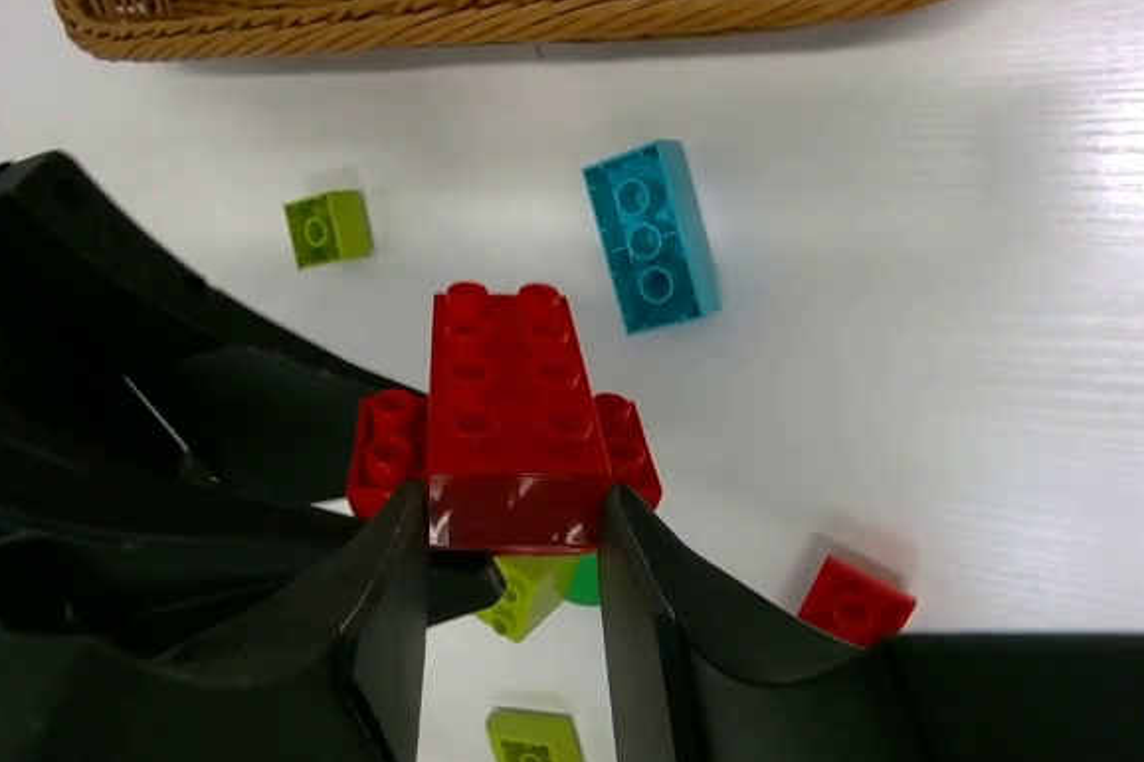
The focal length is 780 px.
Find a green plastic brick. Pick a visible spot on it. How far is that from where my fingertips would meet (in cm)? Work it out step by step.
Where the fingertips would meet: at (516, 497), depth ≈ 14.9 cm
Green plastic brick: at (537, 745), depth ≈ 36.5 cm
Forward = object depth - fingertip depth = 36.5 - 14.9 = 21.6 cm
Right of the fingertips ≈ 0.6 cm
Down from the fingertips ≈ 14.9 cm
Distance = √(forward² + right² + down²) = √(21.6² + 0.6² + 14.9²) = 26.2 cm
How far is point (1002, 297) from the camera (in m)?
0.24
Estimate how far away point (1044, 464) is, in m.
0.25
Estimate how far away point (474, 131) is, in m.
0.33
